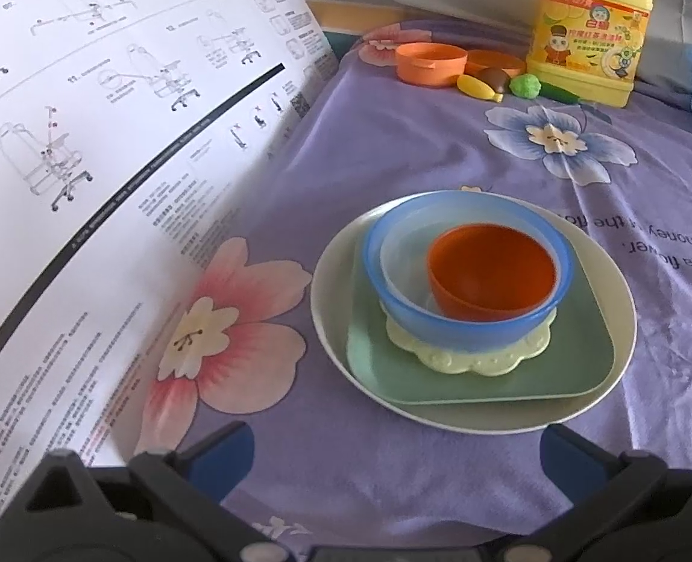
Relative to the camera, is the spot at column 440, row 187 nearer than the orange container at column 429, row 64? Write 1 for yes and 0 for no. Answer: 1
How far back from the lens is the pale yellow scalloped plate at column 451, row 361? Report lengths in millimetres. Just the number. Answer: 213
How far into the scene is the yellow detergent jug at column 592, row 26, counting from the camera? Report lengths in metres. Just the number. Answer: 0.426
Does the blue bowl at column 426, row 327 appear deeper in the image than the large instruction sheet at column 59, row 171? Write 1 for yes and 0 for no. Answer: 0
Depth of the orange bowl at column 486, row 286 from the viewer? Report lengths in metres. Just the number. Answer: 0.221
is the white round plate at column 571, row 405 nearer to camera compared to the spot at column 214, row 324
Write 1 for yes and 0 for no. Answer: 1
